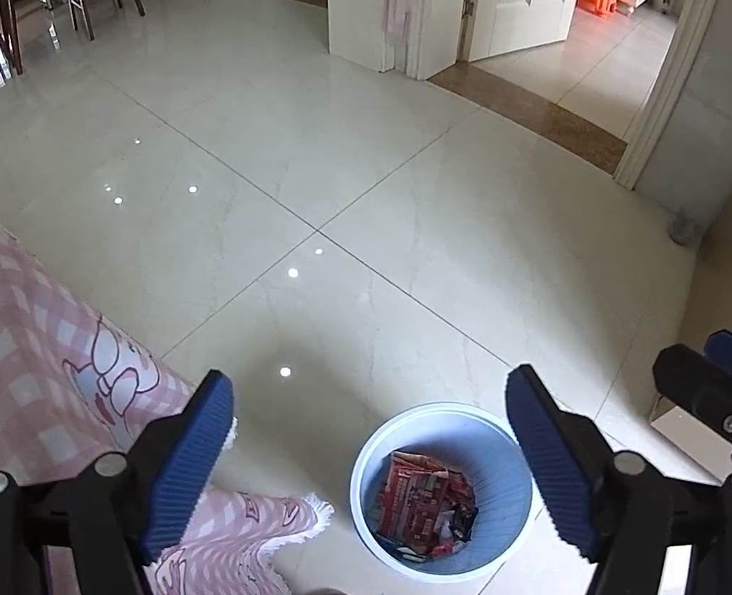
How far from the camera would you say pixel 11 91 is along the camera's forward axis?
159.3 centimetres

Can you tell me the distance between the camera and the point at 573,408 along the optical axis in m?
0.818

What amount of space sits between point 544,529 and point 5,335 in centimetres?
83.5

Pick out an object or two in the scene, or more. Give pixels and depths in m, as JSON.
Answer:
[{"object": "glossy floor", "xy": [364, 182], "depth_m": 1.160}]

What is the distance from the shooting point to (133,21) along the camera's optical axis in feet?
6.469

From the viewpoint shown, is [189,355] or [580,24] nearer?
[189,355]

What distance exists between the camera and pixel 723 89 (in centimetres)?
77.4

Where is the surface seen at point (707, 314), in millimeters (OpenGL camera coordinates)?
(757, -55, -767)

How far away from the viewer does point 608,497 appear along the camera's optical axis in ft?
0.225

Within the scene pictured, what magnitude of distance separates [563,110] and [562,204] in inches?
21.89

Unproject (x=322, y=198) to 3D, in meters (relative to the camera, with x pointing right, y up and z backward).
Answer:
(-0.113, 0.256, -1.125)

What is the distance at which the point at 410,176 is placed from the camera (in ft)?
3.873

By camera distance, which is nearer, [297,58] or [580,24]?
[297,58]

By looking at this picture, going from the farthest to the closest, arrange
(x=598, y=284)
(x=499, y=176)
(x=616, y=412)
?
1. (x=499, y=176)
2. (x=598, y=284)
3. (x=616, y=412)

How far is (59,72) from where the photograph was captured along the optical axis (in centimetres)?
164.5

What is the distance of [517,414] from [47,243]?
1.338 meters

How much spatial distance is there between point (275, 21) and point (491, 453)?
82.37 inches

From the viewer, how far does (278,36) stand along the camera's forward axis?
1.716 metres
